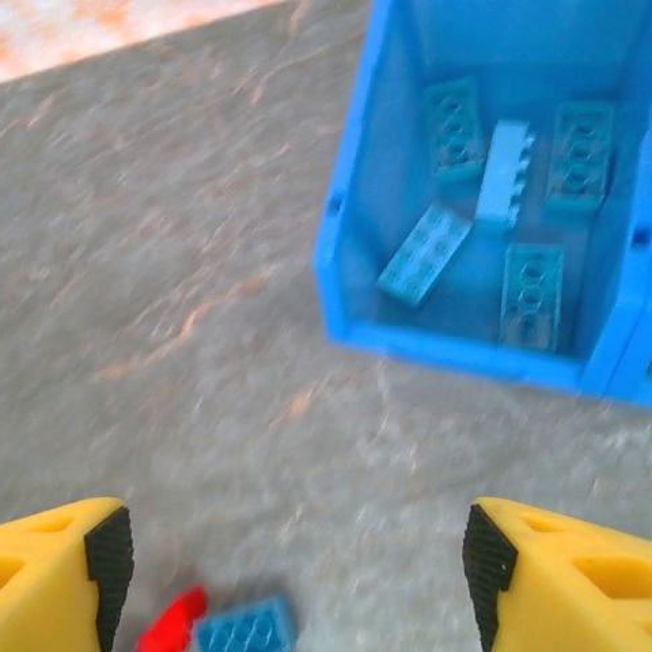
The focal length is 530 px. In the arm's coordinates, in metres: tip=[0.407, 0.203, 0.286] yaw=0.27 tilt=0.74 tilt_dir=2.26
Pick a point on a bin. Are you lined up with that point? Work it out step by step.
Bin: at (461, 347)
Where the gripper would land if lowered straight down: (443, 458)
Offset right in the image ~ 0.017 m
Offset up in the image ~ 0.063 m
Image right, in the arm's axes = (cos(yaw), sin(yaw)) = (cos(0.27), sin(0.27)) = (0.964, 0.267)
Image up, in the arm's axes = (-sin(yaw), cos(yaw)) = (-0.267, 0.964)
Move = offset right * image right + offset up * image up = 0.017 * (0.964, 0.267) + 0.063 * (-0.267, 0.964) = (0.000, 0.065) m
Target = tip + move = (0.407, 0.203) + (0.000, 0.065) = (0.407, 0.268) m
Length of the move = sqrt(0.000**2 + 0.065**2) = 0.065 m
Lined up (within 0.02 m)? 0.065 >= 0.02, so no
